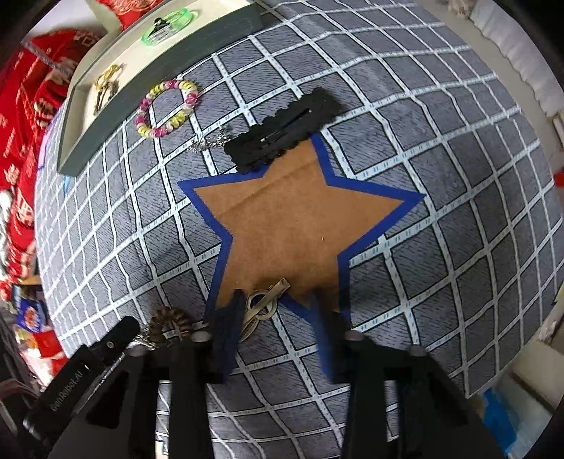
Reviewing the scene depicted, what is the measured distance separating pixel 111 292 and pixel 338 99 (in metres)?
0.26

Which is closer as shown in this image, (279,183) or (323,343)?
(323,343)

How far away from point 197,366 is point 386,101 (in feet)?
0.60

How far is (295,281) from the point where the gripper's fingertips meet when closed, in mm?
16

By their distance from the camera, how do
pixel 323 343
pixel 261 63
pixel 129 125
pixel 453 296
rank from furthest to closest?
pixel 129 125
pixel 261 63
pixel 453 296
pixel 323 343

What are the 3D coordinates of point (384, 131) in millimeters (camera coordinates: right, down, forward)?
(70, -71, 116)

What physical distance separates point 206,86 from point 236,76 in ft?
0.09

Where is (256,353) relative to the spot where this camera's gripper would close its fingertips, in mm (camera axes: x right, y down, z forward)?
(-15, 41, 6)

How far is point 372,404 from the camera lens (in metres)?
0.04

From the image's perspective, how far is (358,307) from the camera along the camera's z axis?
12.2cm

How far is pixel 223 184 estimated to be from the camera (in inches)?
5.47

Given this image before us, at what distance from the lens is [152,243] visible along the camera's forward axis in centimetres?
15.2

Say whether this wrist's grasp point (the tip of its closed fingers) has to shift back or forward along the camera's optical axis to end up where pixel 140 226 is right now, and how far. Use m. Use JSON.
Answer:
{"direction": "forward", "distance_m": 0.026}

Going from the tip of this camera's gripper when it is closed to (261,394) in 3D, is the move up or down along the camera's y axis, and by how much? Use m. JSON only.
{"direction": "down", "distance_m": 0.079}

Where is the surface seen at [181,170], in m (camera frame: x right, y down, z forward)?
(-0.072, -0.054, 0.147)

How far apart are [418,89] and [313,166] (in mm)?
113

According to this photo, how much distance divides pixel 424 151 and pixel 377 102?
4.6 centimetres

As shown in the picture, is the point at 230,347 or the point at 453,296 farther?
the point at 453,296

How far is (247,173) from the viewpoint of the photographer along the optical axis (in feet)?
0.44

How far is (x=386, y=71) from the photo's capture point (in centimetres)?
11.3

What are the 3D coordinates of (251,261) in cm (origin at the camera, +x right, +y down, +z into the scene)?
(-1.6, 1.3, 13.5)

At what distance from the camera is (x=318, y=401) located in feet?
0.41

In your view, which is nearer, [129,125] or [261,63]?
[261,63]

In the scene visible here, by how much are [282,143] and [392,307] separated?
0.406 feet

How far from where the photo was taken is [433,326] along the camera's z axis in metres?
0.11

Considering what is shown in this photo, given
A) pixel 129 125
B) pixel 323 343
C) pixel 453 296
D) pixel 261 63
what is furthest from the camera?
pixel 129 125

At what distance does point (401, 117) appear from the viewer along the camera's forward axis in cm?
11.2
